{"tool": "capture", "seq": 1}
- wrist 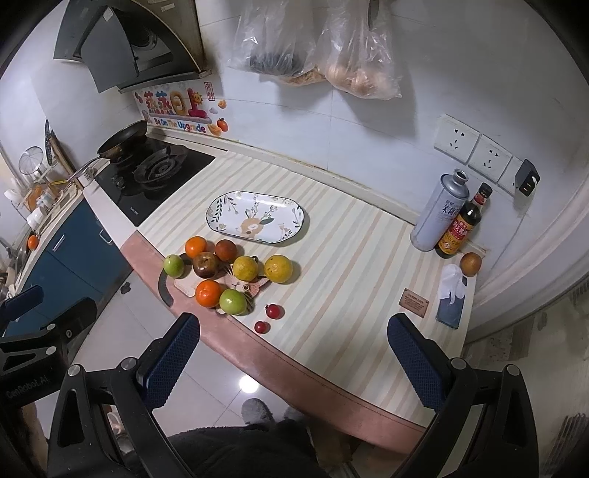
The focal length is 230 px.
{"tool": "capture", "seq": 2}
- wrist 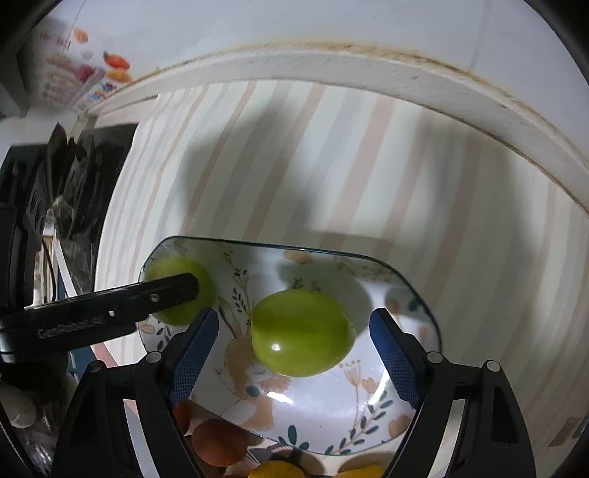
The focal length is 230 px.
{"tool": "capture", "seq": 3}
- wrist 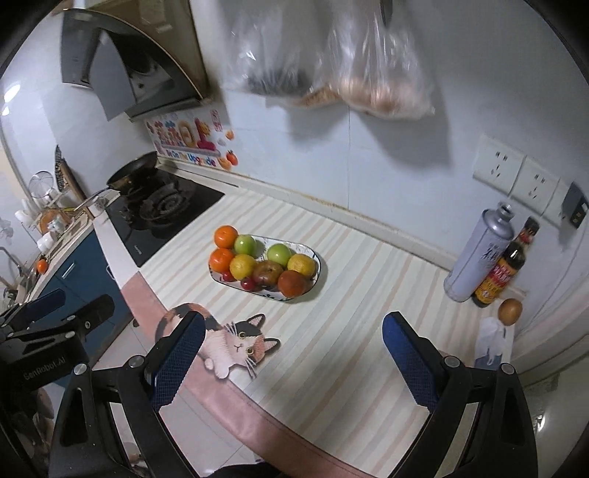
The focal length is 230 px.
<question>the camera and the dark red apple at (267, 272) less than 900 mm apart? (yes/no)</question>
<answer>Yes.</answer>
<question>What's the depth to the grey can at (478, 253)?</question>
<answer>320 mm.</answer>
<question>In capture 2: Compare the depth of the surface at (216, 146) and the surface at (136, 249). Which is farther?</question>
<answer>The surface at (136, 249).</answer>
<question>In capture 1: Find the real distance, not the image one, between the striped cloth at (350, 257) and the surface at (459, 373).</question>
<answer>501 mm.</answer>
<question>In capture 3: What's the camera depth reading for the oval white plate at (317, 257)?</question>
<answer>517 mm.</answer>
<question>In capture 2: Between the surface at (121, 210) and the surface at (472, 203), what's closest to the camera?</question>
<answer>The surface at (472, 203).</answer>
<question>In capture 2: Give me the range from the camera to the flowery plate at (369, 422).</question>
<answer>127 mm.</answer>
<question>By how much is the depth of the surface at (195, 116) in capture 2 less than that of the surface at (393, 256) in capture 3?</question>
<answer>301 mm.</answer>
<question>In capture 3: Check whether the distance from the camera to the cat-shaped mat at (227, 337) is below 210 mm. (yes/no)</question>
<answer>No.</answer>
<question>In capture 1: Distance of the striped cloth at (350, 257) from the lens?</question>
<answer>554 mm.</answer>
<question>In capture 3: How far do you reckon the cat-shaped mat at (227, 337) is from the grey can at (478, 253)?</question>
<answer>526 mm.</answer>
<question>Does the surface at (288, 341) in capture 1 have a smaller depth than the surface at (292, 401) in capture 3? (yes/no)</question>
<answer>No.</answer>
